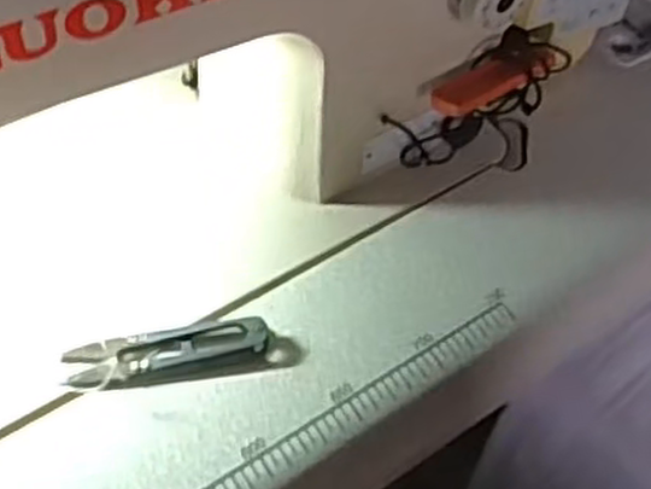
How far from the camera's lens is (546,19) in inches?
20.20

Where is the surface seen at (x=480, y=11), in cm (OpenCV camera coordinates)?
(7.5, -11.3, 45.1)

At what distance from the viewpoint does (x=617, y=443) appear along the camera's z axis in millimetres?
686

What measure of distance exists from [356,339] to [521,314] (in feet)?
0.30

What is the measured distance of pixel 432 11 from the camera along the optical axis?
469 millimetres

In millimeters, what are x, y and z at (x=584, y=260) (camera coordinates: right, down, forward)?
(145, 8, 532)

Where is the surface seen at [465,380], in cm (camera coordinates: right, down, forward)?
(7.1, 6.8, 48.9)

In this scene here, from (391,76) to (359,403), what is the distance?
16.7 cm

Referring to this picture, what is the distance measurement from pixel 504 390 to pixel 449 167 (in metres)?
0.13

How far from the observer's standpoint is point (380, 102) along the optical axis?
500 millimetres

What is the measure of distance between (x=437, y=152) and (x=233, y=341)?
171mm

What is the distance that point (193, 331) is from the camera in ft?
1.59

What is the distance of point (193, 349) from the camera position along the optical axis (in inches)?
18.81

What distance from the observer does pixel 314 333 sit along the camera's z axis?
1.619ft

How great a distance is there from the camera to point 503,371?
49.9 cm

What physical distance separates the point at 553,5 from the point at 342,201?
0.16 meters

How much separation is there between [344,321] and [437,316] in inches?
1.96

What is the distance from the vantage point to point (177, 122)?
0.57 m
